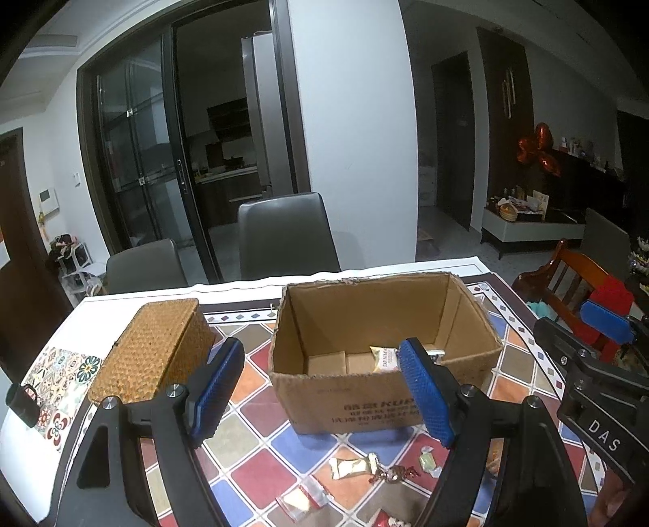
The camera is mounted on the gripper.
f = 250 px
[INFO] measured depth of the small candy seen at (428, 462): 21.9 centimetres
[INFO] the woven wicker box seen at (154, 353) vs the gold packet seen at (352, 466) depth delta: 7.9 centimetres
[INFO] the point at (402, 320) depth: 35.4 centimetres
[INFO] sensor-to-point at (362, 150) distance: 115.8 centimetres
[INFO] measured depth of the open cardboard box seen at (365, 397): 21.9 centimetres
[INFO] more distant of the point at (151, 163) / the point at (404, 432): the point at (151, 163)
